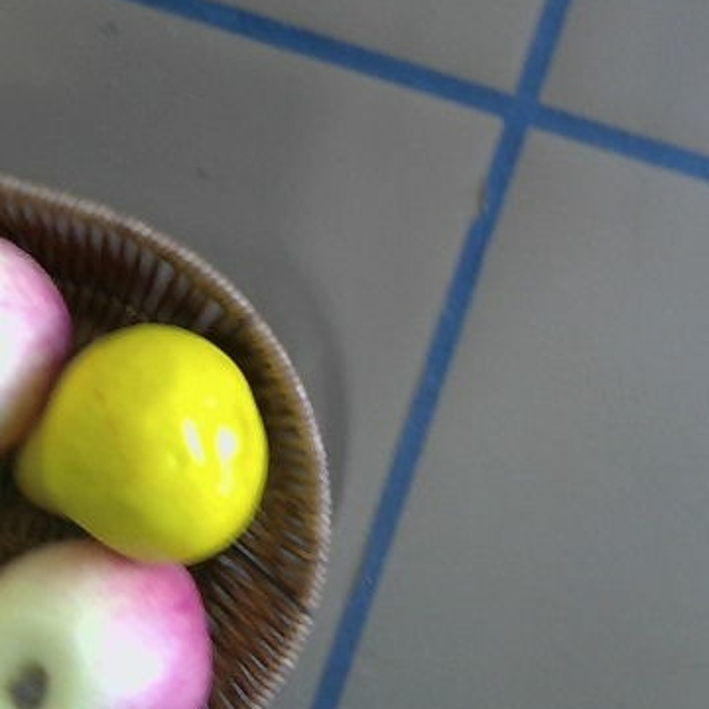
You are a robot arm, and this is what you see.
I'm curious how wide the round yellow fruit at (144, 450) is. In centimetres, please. 7.5
